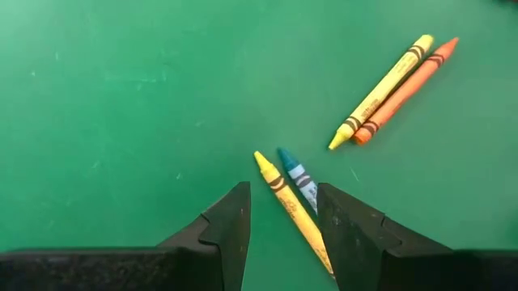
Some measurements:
If the arm carries something sideways from the blue crayon at column 294, row 168 to the yellow crayon at column 418, row 49, which direction does it move across the picture, right or left? -> right
If a printed copy of the photo were rotated by 180 degrees once, where would the yellow crayon at column 418, row 49 be, left or right? -> left
If the orange crayon at column 434, row 61 is nudged a bit to the right in the camera view, does the horizontal gap between it and the blue crayon at column 294, row 168 shrink? -> no
